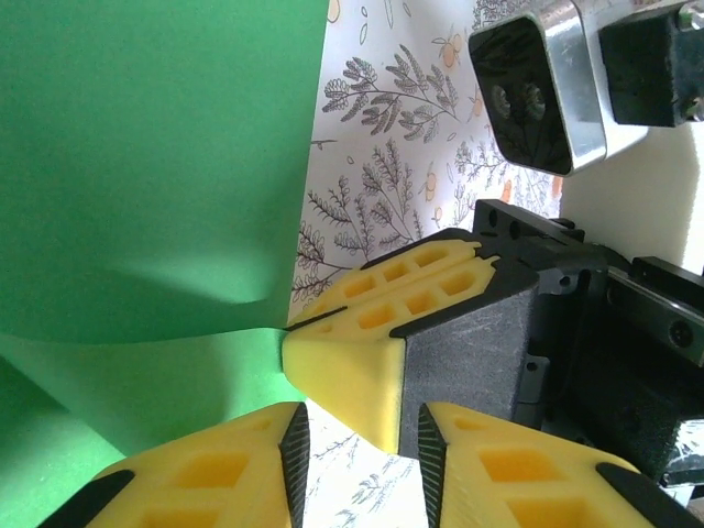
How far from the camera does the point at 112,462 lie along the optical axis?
0.329 feet

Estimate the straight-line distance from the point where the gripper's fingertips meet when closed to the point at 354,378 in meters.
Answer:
0.01

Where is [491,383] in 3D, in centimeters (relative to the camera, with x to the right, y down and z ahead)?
(3.4, 3.0, 10.9)

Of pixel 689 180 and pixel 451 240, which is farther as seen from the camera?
pixel 451 240

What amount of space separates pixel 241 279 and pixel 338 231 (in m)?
0.05

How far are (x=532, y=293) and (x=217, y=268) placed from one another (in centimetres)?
8.1

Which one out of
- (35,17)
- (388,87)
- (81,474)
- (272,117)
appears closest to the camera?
(35,17)

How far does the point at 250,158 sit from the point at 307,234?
34 millimetres

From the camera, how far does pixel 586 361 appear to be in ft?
0.38

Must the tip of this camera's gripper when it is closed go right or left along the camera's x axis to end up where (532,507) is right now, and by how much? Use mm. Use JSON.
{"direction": "right", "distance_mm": 22}

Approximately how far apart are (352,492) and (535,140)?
17.3 cm

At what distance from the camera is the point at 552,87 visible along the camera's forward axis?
0.336ft

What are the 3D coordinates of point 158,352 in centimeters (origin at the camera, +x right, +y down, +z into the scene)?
(-4.4, 1.9, 9.4)

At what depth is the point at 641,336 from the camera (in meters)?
0.10

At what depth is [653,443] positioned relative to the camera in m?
0.10

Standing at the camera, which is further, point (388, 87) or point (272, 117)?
point (388, 87)

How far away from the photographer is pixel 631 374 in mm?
102

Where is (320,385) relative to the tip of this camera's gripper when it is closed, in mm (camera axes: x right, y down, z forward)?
(-11, -1, 23)

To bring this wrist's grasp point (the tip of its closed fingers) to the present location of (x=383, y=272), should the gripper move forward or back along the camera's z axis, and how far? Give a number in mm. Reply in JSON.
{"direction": "forward", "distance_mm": 43}

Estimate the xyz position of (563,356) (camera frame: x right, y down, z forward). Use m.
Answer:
(0.058, 0.026, 0.119)

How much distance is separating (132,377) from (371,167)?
112mm

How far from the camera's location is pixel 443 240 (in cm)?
14.1

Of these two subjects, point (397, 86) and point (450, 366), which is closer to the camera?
point (450, 366)

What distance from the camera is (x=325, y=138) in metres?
0.14

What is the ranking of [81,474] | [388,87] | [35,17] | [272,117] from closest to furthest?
1. [35,17]
2. [81,474]
3. [272,117]
4. [388,87]

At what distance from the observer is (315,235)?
0.15m

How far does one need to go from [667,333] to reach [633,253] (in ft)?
0.11
